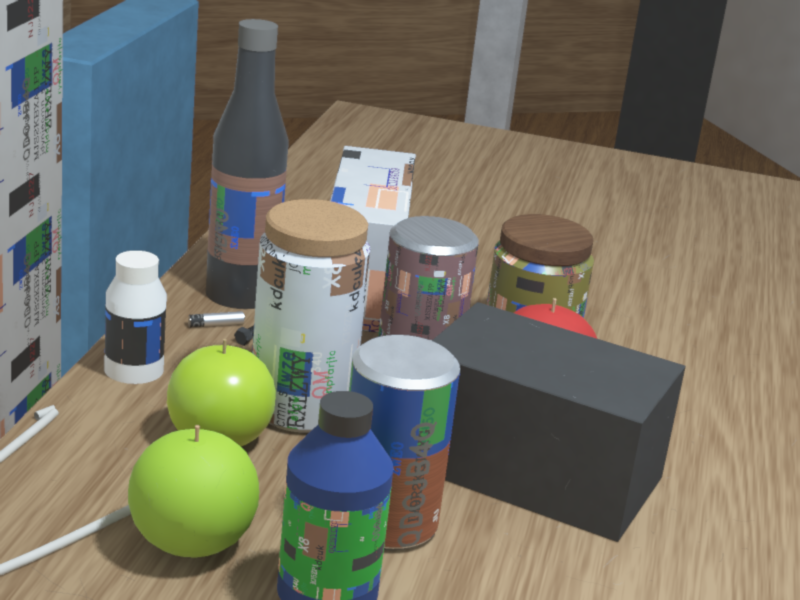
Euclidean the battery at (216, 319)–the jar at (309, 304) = 20 centimetres
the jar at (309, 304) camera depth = 98 centimetres
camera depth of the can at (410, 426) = 87 centimetres
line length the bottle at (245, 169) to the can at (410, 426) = 35 centimetres
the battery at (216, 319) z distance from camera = 116 centimetres
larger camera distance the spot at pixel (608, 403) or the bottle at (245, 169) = the bottle at (245, 169)
